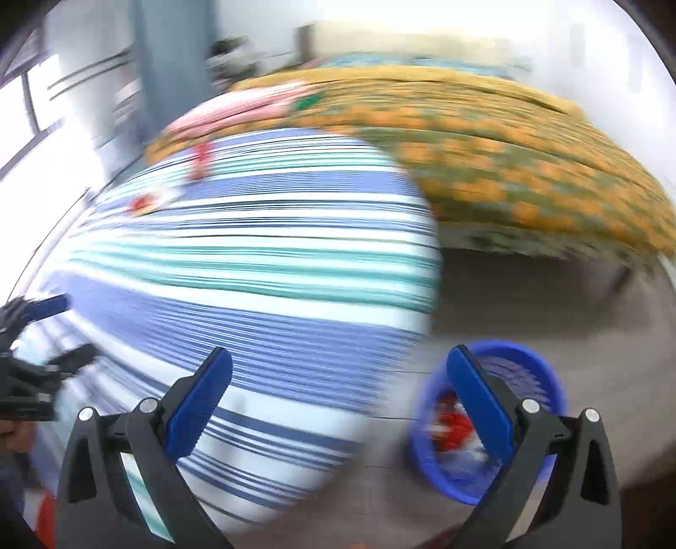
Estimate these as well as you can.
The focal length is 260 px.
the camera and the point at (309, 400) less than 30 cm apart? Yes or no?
yes
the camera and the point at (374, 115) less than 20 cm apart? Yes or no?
no
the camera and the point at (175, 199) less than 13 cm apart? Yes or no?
no
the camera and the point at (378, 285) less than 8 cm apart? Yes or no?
no
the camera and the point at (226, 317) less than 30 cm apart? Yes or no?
yes
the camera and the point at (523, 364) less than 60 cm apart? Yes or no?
yes
